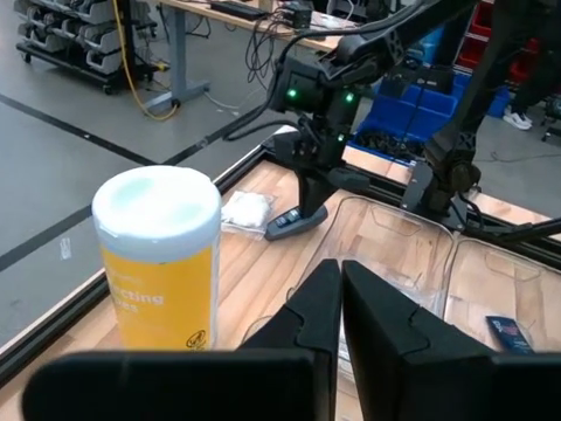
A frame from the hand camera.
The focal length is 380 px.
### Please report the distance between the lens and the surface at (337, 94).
0.529m

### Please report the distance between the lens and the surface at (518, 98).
3.531m

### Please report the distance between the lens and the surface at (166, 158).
2.336m

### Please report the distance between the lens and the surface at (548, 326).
0.547m

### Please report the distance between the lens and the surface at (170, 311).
0.356m

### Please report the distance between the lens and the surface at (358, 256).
0.619m

